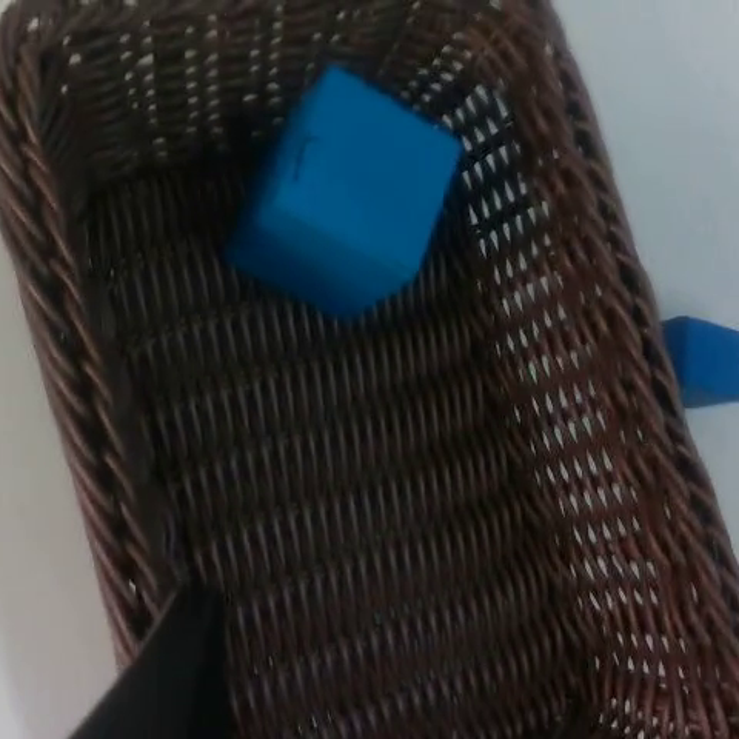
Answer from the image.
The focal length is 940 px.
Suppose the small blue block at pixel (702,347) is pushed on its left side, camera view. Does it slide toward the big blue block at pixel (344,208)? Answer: no
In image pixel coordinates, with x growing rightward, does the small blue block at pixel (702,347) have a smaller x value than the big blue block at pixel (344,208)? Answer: no
